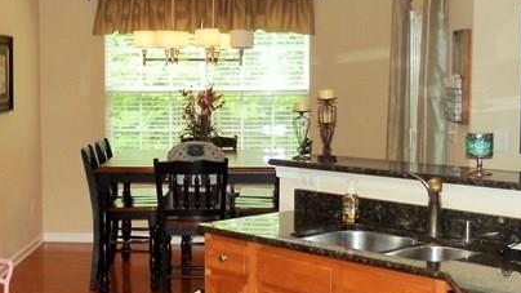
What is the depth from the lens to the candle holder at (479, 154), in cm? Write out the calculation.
Opposite edges: (479, 132), (479, 177)
Actual size across the line of sight ~ 19.2 cm
Size in pixels = 177 - 132 = 45 px
Focal length ~ 950 px
Distance from the camera = focal length * actual size / size in pixels = 950 * 19.2 / 45 = 405.3 cm
